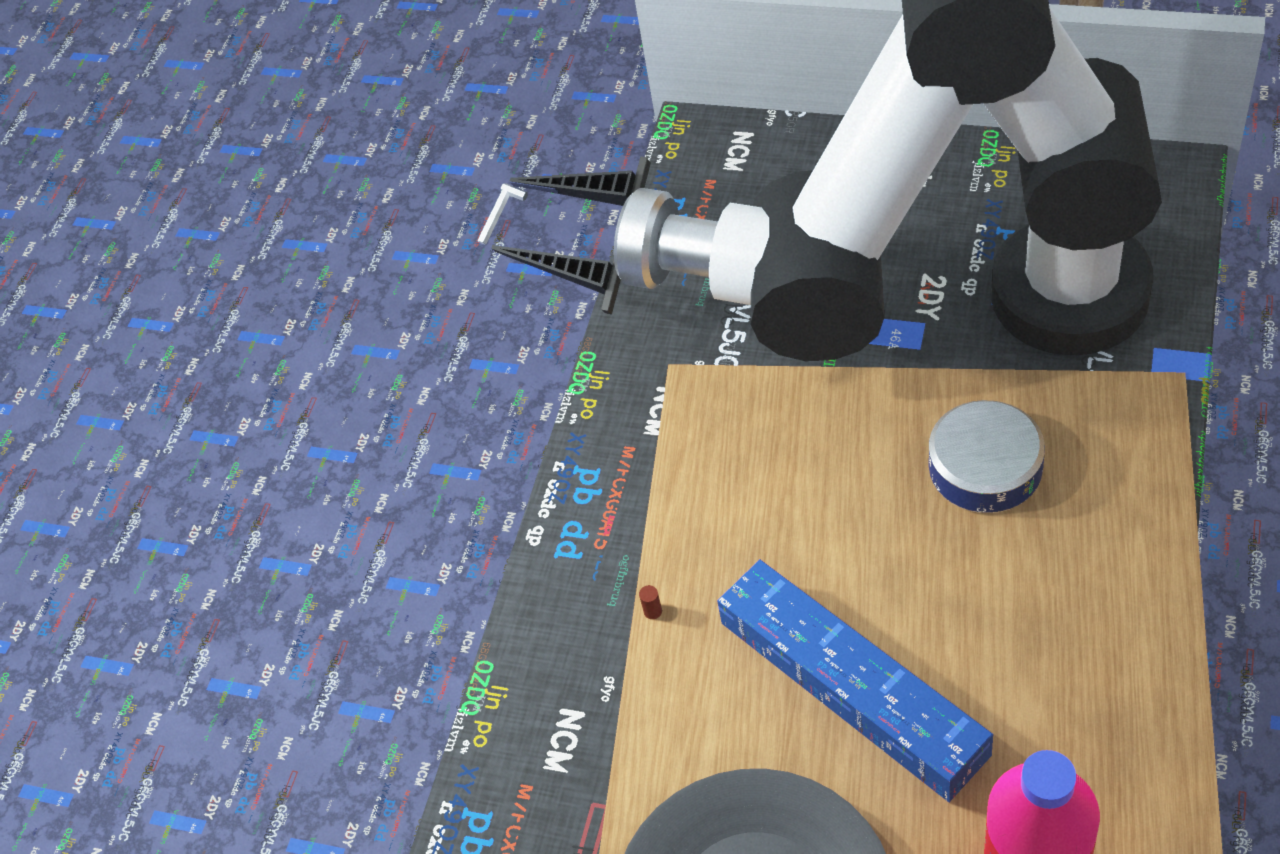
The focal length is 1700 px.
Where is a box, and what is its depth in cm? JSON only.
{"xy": [856, 680], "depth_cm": 116.6}
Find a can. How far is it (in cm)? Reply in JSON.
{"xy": [986, 456], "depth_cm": 125.9}
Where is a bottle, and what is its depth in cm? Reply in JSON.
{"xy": [1042, 809], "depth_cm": 97.1}
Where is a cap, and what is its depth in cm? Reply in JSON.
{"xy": [650, 602], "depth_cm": 123.6}
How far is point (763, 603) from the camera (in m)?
1.211
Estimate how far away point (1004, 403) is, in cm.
128.7
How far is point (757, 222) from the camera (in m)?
1.233
